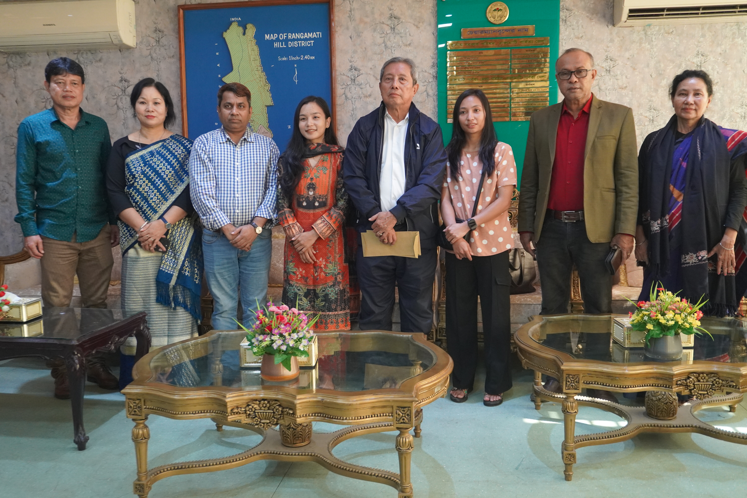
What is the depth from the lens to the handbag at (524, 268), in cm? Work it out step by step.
Edge pixels: (521, 248), (523, 293)
Actual size across the line of sight ~ 26.1 cm
Apparent size = sqrt((523 - 521)**2 + (293 - 248)**2) = 45 px
Focal length ~ 640 px
Distance = focal length * actual size / apparent size = 640 * 26.1 / 45 = 371.2 cm
